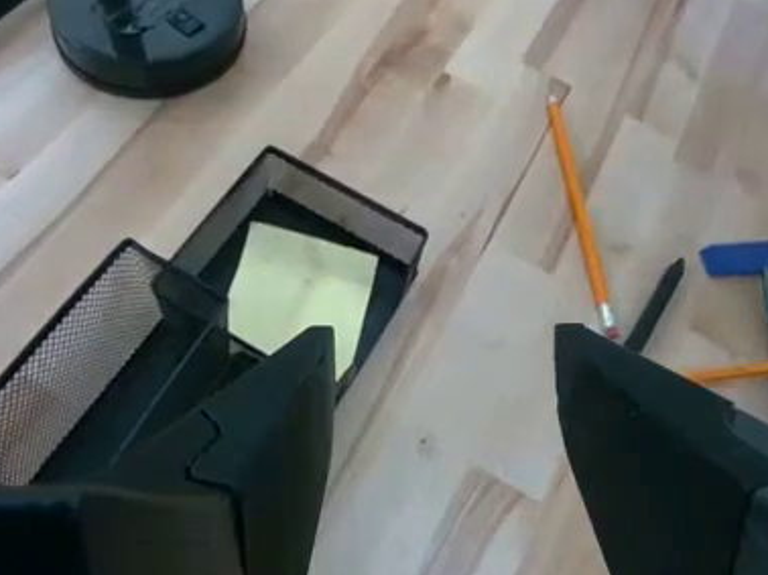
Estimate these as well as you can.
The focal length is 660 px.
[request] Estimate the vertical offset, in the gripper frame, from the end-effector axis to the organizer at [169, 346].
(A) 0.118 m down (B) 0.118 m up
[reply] (A)
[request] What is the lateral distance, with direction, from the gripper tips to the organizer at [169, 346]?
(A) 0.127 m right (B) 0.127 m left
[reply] (B)
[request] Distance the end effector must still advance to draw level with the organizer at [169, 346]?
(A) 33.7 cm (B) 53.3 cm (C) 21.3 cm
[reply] (C)
